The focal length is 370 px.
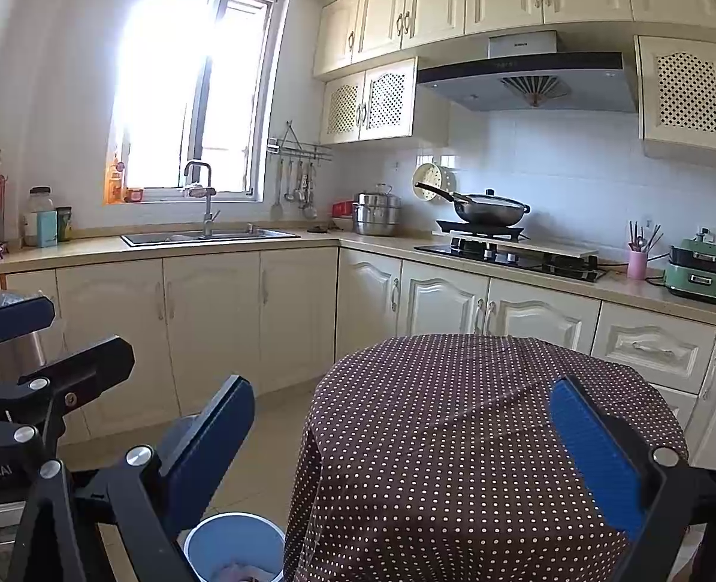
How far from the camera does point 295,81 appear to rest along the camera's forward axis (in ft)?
6.636

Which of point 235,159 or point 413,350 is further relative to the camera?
point 235,159

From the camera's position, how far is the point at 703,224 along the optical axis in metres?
1.006

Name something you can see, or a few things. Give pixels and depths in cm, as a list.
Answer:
- cloth [461,452]: 38.6 cm

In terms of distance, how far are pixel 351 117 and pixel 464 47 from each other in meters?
0.819

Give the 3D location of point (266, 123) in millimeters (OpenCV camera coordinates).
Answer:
(-558, -975, 1984)

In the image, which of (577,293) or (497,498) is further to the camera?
(577,293)

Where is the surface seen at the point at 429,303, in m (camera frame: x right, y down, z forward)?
(0.281, 0.050, 1.449)

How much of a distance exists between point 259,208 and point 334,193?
54.5 centimetres

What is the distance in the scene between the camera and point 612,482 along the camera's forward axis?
0.066 meters

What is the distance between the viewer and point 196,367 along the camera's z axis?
1410mm

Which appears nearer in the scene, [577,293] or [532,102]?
[577,293]

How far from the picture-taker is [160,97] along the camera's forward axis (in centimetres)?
160.2

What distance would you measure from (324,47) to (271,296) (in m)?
1.606

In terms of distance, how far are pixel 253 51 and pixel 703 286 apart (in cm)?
256.3

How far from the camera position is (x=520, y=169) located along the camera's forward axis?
1625 millimetres

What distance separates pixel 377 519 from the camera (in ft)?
1.036

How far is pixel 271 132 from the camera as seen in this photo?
6.611 ft
